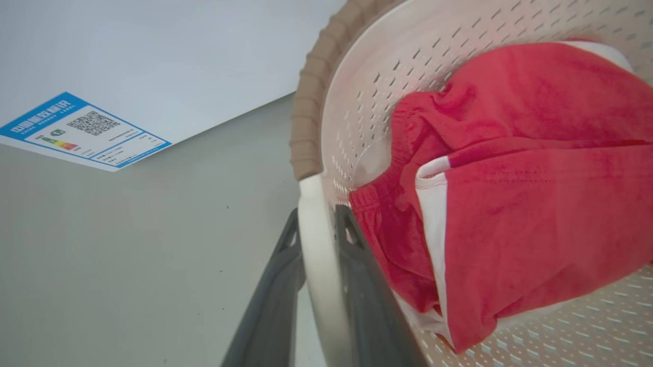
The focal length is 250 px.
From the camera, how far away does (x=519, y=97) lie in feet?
0.484

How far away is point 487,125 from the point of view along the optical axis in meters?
0.149

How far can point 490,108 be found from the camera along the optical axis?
14.8 centimetres

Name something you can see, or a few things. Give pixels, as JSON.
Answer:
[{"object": "laundry basket", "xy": [357, 92]}]
